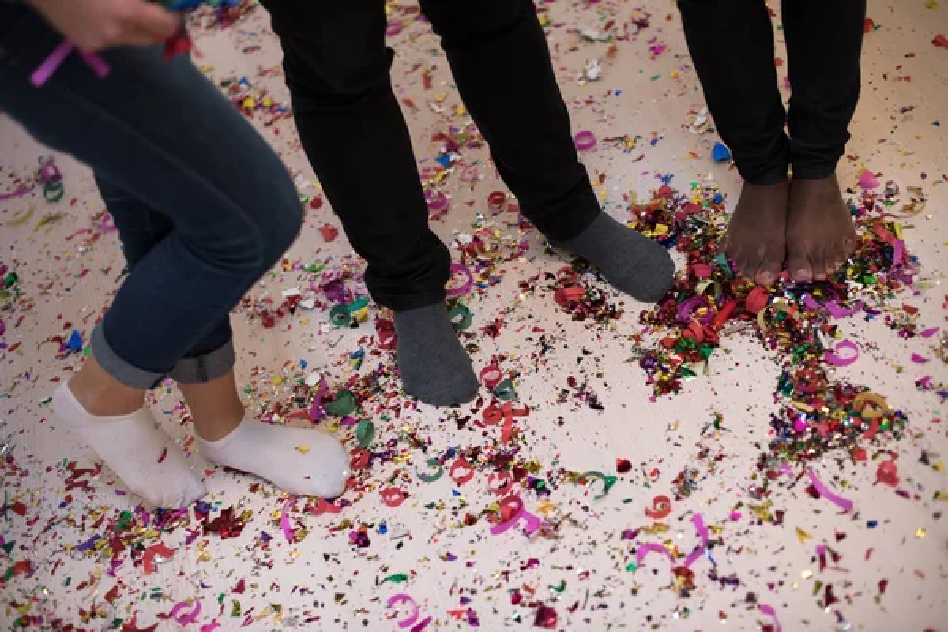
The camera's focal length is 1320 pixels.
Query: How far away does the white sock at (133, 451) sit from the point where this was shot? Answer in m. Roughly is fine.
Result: 1.8 meters
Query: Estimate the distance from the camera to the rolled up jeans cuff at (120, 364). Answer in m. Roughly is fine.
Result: 1.6 meters
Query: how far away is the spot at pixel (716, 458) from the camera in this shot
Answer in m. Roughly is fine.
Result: 1.7 meters
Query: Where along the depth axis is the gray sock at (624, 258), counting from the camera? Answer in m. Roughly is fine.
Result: 1.9 meters
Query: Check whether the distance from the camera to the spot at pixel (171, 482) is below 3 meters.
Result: yes
